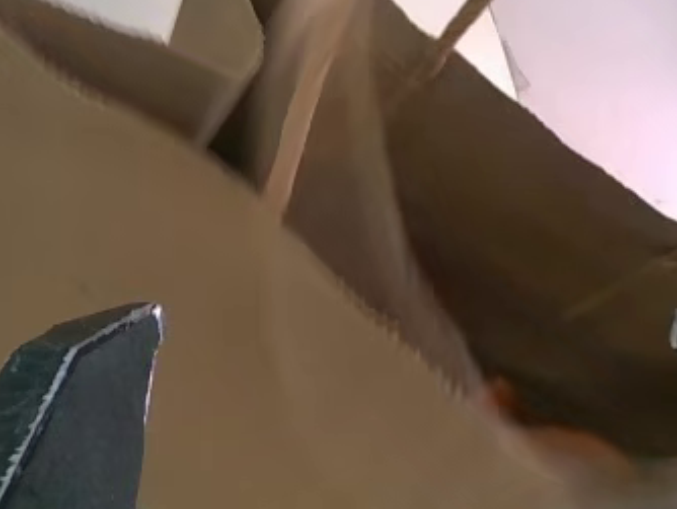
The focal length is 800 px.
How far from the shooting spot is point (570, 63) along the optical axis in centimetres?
46.2

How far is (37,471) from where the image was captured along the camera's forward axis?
6.6 cm

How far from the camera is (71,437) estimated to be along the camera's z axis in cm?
7.3

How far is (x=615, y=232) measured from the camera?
20.6 centimetres

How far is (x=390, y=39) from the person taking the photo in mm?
203

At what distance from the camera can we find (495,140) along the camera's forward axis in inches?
8.32

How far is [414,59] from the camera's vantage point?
20.5cm
